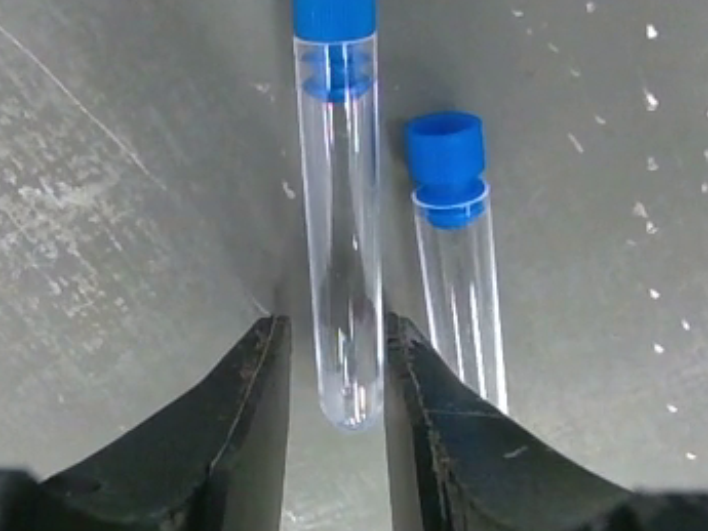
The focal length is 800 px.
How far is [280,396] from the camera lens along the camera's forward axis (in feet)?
0.36

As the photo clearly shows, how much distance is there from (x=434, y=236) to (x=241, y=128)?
3.9 centimetres

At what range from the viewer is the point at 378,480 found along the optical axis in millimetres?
173

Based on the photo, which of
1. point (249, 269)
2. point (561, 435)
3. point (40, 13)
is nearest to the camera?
point (40, 13)

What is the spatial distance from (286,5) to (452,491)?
8.4cm

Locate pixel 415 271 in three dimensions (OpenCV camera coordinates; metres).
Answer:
(0.011, 0.001, 0.150)

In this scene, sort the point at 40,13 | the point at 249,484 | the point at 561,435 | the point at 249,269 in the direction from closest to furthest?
the point at 249,484 < the point at 40,13 < the point at 249,269 < the point at 561,435

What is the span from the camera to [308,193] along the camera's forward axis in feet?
0.46

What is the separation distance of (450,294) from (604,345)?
0.111ft

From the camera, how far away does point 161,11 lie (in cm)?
12.6

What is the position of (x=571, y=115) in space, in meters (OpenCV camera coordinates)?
(0.037, -0.026, 0.137)

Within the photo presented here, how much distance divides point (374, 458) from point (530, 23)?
9.3 cm

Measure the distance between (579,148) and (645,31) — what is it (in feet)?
0.07

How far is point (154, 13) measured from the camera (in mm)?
126

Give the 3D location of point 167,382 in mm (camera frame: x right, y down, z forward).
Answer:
(-37, 23, 159)

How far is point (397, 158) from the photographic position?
13.9 cm

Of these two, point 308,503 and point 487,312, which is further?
point 308,503

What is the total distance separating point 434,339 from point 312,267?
0.03 m

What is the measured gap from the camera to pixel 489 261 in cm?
14.9

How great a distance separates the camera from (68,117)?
5.24 inches

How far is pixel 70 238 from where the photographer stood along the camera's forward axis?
14.4 cm

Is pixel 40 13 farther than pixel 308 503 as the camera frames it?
No
